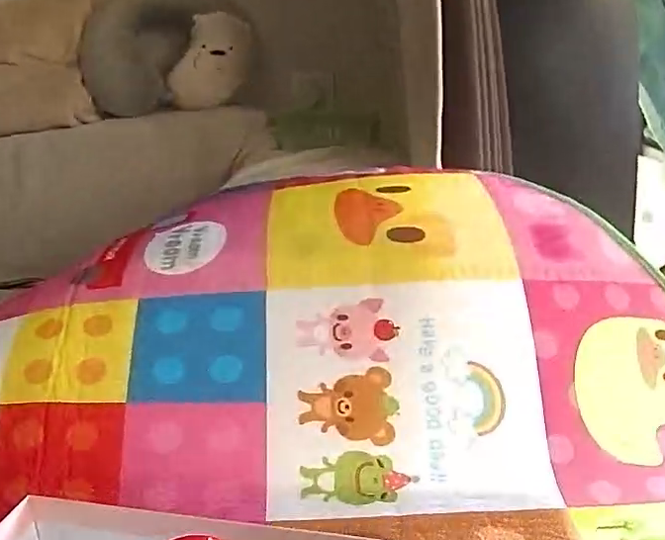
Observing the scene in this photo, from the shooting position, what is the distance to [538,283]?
1.891ft

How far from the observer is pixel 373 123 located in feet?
3.754

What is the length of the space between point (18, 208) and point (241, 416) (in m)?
0.907

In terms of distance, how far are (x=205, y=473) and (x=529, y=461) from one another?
0.227 metres

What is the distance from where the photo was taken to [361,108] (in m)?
1.320

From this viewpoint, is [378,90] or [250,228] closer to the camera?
[250,228]

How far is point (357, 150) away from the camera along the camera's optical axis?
3.469ft

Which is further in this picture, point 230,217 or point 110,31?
point 110,31

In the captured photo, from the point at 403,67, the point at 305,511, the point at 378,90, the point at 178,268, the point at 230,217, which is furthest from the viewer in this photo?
the point at 378,90

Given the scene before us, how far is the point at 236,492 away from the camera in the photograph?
1.546 ft

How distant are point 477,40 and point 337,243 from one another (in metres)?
0.395

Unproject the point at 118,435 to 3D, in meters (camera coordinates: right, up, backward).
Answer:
(-0.148, -0.114, -0.489)

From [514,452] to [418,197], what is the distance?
0.839 ft

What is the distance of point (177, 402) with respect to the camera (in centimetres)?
50.9

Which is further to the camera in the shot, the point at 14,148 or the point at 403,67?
the point at 14,148

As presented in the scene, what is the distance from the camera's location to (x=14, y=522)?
0.335 meters

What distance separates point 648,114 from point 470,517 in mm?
1175

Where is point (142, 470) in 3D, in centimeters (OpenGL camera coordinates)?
(-12.8, -13.5, -47.5)

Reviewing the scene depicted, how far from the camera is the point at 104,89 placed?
1265 millimetres

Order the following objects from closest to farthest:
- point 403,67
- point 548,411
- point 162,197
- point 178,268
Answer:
point 548,411 < point 178,268 < point 403,67 < point 162,197

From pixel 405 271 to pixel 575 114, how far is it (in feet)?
2.232

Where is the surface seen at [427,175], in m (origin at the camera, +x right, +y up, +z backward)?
(0.095, 0.095, -0.729)

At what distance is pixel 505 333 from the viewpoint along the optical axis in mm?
549
